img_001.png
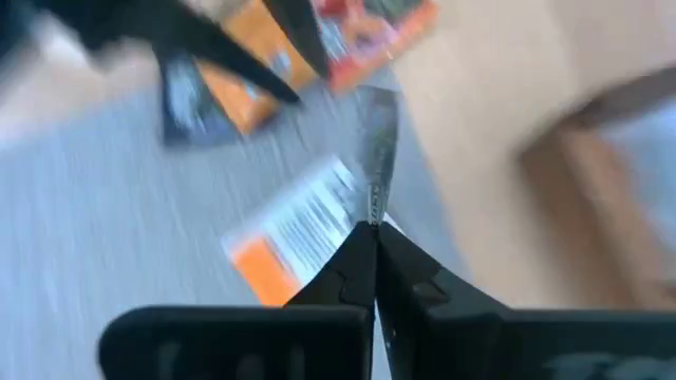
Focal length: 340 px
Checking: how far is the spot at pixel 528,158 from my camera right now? 16.9 centimeters
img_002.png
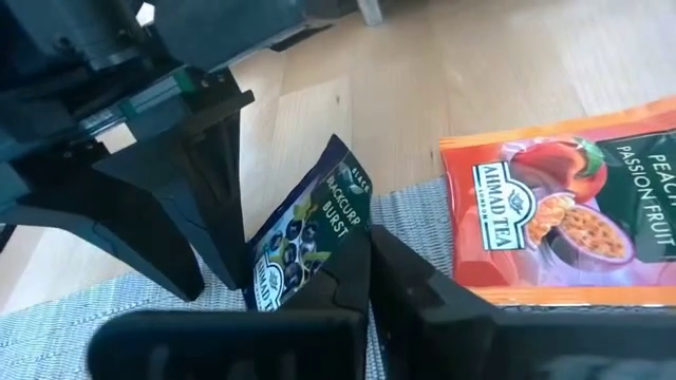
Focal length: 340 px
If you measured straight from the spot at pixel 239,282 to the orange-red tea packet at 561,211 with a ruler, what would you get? 11.9 centimeters
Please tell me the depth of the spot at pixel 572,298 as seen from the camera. 9.9 centimeters
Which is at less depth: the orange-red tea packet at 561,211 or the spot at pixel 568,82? the orange-red tea packet at 561,211
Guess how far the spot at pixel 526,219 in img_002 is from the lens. 11.5 centimeters
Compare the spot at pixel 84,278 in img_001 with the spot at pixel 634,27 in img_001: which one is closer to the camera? the spot at pixel 634,27 in img_001
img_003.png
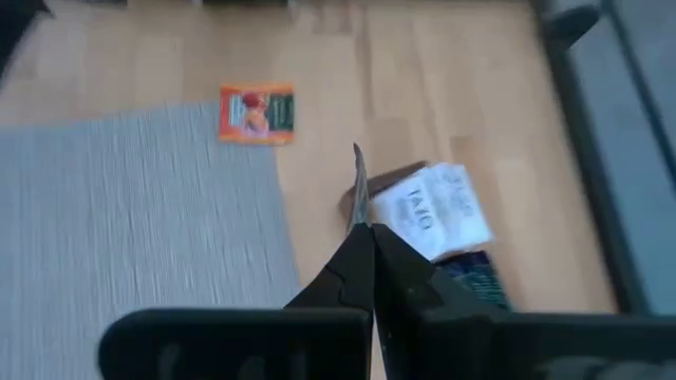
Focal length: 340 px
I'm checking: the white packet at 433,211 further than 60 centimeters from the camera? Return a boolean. false
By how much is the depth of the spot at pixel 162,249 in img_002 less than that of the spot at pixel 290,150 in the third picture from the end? 5.3 centimeters
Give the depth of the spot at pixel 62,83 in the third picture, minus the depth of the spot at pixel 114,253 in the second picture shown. 20.7 centimeters
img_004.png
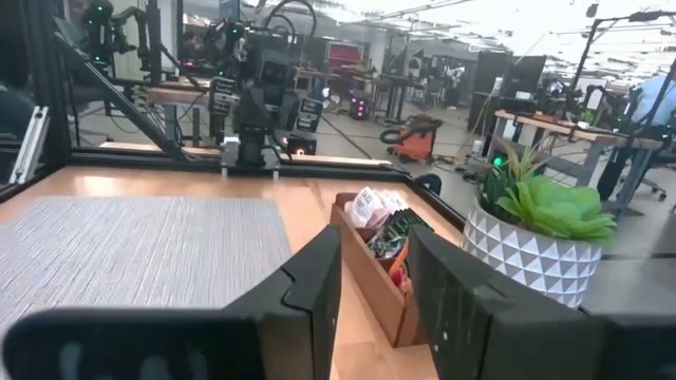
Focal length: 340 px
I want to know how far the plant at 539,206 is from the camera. 33.0 centimeters
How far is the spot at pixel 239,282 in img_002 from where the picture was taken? 13.6 centimeters
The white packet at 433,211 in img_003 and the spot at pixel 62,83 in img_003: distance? 37.8 centimeters
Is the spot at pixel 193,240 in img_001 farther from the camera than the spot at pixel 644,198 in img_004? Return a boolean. false
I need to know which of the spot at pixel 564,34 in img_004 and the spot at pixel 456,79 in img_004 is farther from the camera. the spot at pixel 456,79 in img_004
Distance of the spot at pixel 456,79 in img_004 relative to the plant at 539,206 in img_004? 466.7 centimeters
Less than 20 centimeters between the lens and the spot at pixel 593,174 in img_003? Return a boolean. false
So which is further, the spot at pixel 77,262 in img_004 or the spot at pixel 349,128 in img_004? the spot at pixel 349,128 in img_004
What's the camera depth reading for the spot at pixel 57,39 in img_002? 9.2 centimeters
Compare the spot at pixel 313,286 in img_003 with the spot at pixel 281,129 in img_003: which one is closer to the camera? the spot at pixel 313,286 in img_003
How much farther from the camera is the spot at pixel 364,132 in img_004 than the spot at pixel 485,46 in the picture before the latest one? 409.9 centimeters
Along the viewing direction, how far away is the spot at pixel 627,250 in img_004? 267.3 centimeters
